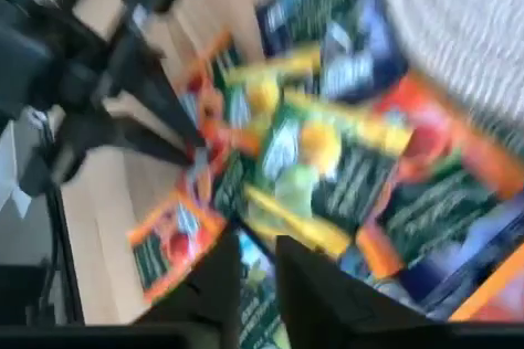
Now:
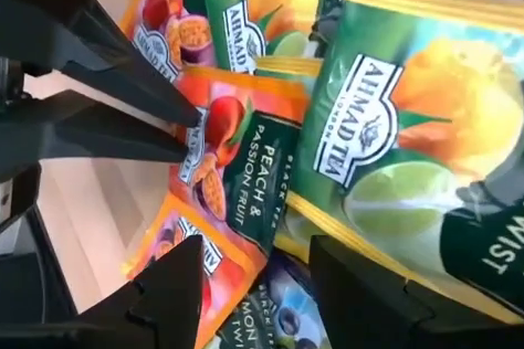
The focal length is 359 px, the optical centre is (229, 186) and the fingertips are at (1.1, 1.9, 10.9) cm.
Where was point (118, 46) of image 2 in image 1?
[171, 97]
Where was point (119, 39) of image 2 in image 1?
[172, 94]
